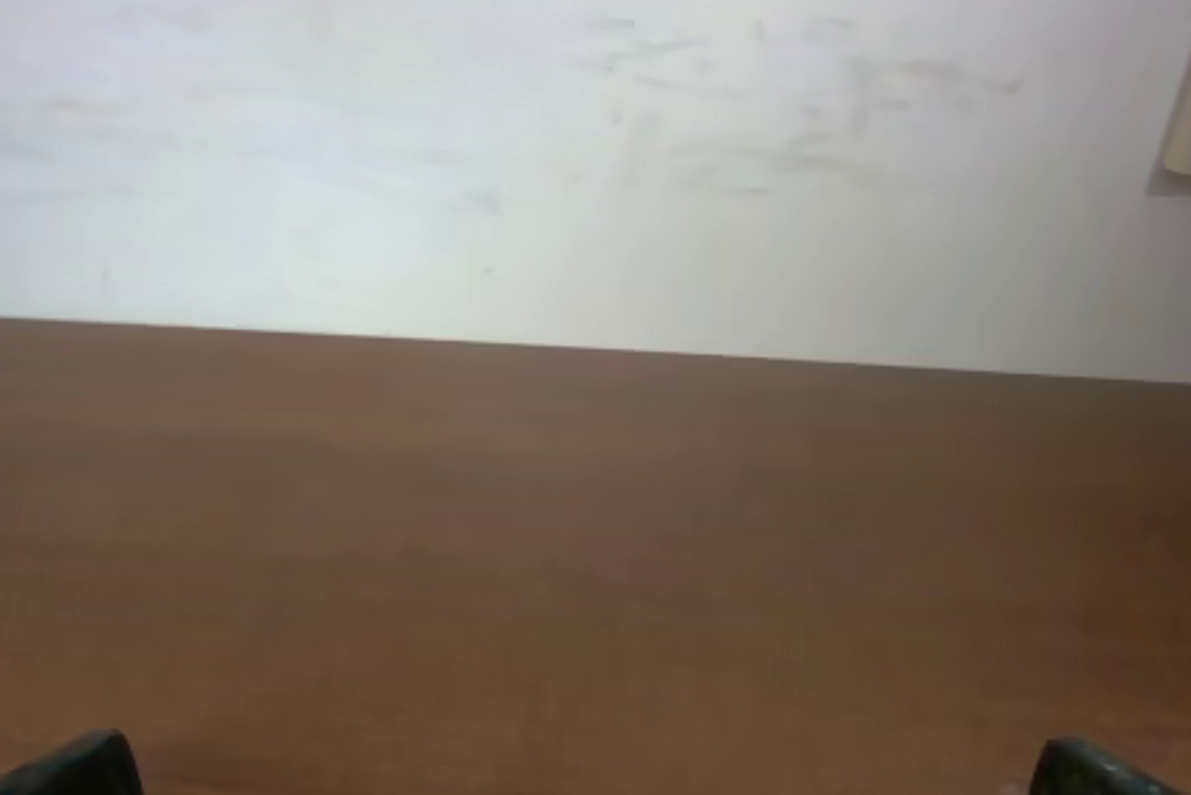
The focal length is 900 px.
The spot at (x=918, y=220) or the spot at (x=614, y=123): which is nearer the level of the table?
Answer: The spot at (x=918, y=220)
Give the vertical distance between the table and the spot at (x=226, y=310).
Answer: Approx. 1.8 centimetres
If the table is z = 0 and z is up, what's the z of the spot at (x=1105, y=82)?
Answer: Approx. 19.3 centimetres
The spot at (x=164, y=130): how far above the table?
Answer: Approx. 13.9 centimetres
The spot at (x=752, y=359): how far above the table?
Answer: Approx. 0.0 centimetres
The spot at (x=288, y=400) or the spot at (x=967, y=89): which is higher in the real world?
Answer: The spot at (x=967, y=89)
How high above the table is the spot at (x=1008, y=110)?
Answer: Approx. 17.4 centimetres
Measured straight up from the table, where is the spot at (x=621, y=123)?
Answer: Approx. 15.4 centimetres
